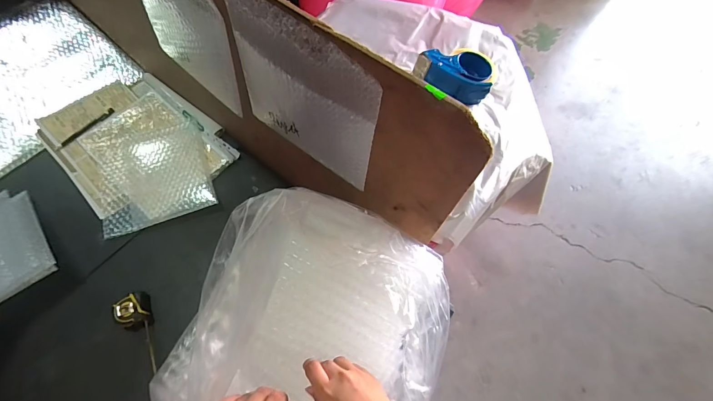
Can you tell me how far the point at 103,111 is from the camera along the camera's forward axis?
0.84m

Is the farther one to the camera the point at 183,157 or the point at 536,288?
the point at 536,288

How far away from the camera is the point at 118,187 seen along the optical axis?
2.455 ft

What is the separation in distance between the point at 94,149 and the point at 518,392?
152.8 centimetres

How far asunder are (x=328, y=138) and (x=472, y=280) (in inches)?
44.98

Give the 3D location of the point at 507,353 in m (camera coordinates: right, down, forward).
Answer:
(0.584, 0.589, 1.304)

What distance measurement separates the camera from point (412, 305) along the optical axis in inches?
16.82

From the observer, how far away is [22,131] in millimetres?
792

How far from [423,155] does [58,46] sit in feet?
3.27

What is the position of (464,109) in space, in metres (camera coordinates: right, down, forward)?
(0.104, -0.088, 0.326)

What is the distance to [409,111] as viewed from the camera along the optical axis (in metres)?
0.37

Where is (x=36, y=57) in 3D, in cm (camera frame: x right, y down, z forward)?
(-78.3, -35.1, 82.7)

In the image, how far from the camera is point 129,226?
28.03 inches

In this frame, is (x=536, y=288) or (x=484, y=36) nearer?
(x=484, y=36)

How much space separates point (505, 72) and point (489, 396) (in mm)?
1115

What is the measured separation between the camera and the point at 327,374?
1.243 ft

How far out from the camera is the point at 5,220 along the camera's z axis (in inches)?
25.96

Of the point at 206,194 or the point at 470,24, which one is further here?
the point at 470,24

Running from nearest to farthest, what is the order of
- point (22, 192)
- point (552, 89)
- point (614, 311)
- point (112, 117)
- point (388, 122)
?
point (388, 122) → point (22, 192) → point (112, 117) → point (614, 311) → point (552, 89)

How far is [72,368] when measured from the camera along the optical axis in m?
0.61

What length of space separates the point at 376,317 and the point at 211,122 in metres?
0.64

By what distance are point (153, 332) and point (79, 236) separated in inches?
10.15

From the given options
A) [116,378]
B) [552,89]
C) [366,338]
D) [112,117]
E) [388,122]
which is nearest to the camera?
[388,122]
